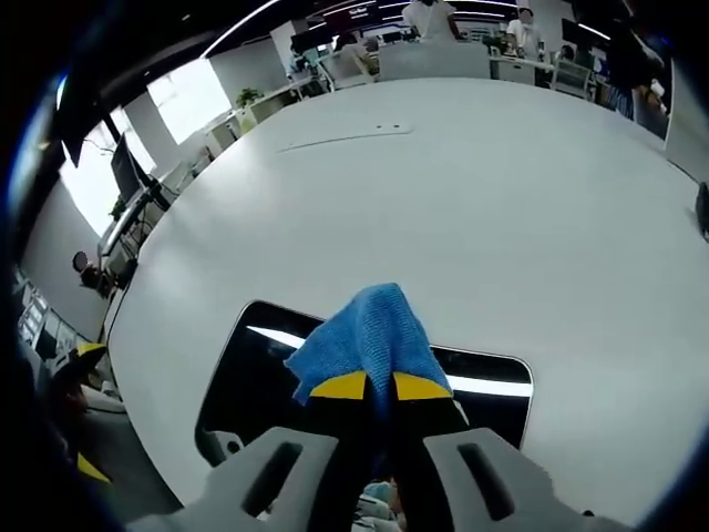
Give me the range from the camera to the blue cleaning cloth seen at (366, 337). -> 11.2 cm.
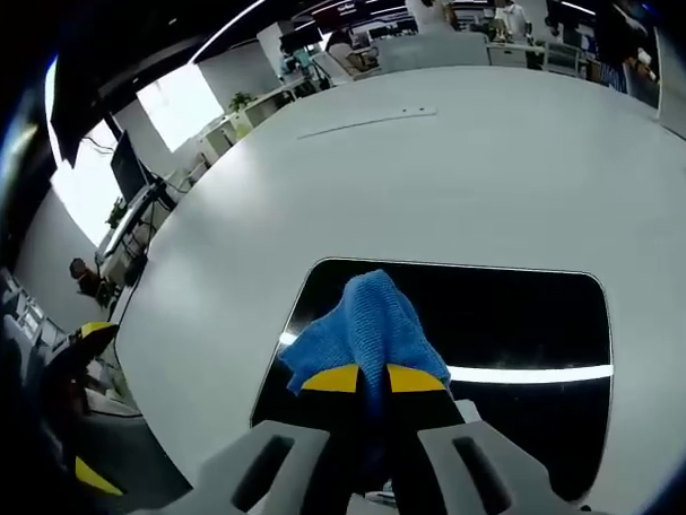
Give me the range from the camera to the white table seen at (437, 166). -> 24.3 cm.
